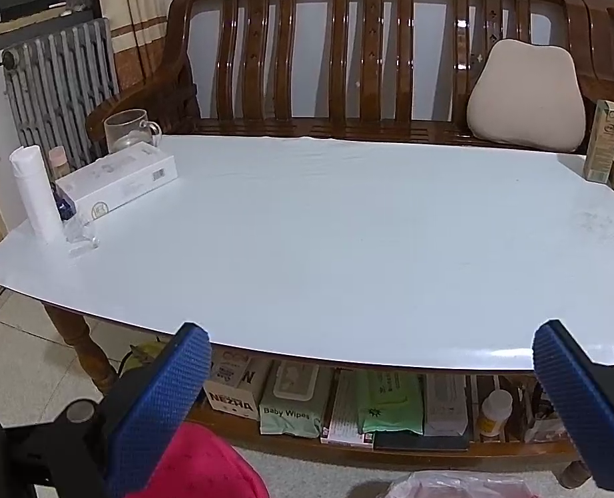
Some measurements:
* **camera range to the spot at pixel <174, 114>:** 1.572 m
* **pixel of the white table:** <374, 243>
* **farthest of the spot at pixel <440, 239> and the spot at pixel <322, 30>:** the spot at pixel <322, 30>
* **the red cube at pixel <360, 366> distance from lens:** no red cube visible
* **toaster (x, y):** no toaster in this image
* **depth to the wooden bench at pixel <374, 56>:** 1.371 m
